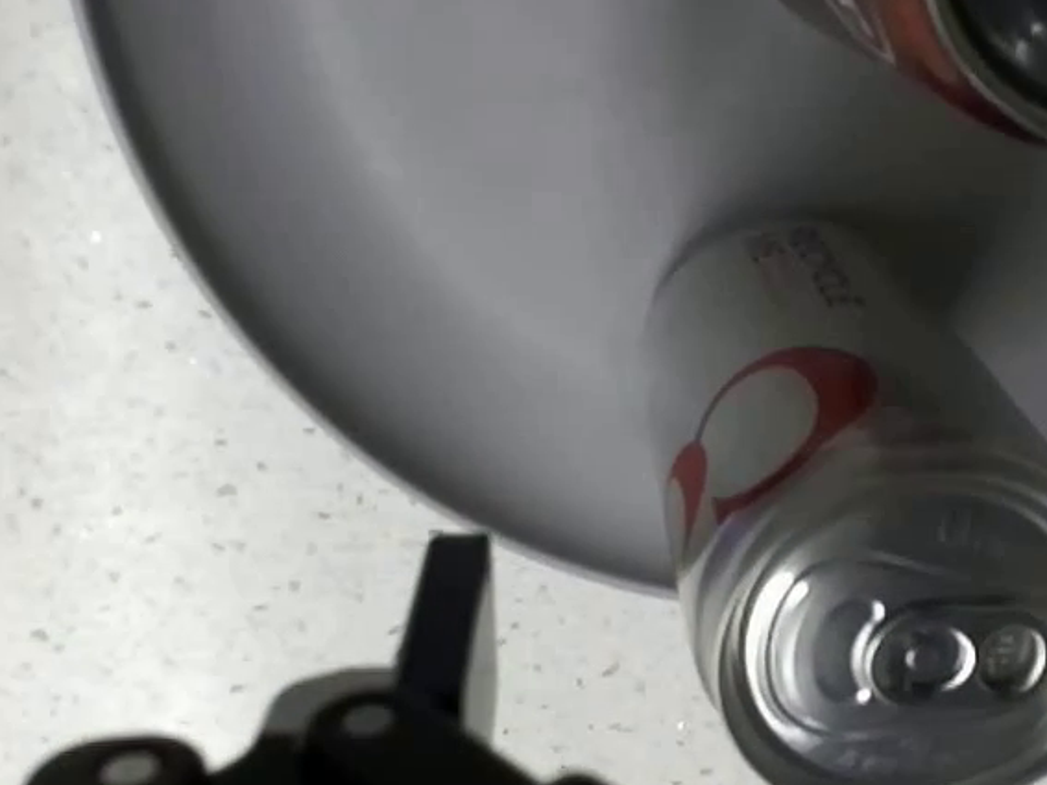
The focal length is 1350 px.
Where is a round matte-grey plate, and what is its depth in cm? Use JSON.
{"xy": [464, 71], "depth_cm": 23.9}
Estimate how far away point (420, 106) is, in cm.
24.1
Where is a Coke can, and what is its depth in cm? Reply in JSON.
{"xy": [907, 597], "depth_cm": 16.6}
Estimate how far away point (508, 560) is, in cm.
28.4
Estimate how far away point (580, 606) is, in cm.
29.0
